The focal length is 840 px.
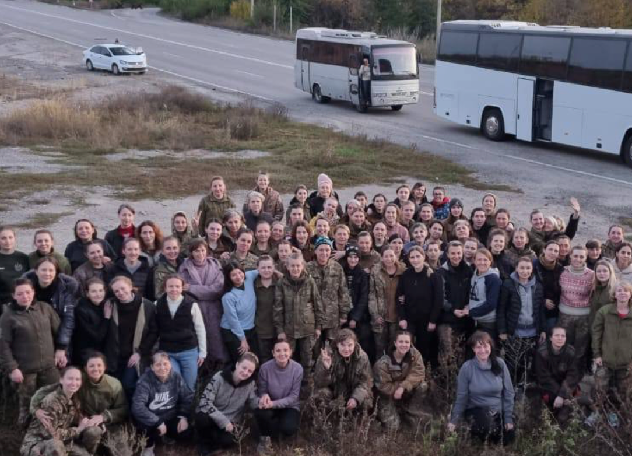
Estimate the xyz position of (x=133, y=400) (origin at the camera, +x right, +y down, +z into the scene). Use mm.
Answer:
(-1585, 1512, 7534)

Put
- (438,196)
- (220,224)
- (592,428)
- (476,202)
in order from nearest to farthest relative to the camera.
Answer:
1. (592,428)
2. (220,224)
3. (438,196)
4. (476,202)

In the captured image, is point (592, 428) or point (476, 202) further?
point (476, 202)

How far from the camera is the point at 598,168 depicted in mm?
20117

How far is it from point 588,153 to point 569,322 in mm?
15161

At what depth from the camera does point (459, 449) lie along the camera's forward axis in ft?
24.5

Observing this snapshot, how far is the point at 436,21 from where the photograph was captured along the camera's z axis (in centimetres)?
4700

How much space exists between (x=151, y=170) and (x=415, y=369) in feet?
42.8

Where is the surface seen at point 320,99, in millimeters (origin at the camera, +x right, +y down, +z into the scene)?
(189, -4657, 30928)

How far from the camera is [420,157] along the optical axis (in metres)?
21.2

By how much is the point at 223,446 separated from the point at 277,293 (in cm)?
157

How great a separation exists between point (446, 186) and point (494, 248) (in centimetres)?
936

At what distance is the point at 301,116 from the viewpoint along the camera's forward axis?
28.0m

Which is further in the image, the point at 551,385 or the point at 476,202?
the point at 476,202

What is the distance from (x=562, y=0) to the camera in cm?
3863

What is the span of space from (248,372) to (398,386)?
144 centimetres

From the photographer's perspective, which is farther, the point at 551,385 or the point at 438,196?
the point at 438,196

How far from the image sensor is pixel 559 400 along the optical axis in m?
7.83

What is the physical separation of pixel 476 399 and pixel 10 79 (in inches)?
1278

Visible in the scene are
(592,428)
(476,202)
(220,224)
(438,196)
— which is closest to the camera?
(592,428)

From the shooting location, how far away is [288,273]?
27.7 feet

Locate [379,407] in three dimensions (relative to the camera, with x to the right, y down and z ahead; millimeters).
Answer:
(609, 1730, 8041)

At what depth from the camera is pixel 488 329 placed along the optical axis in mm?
8614
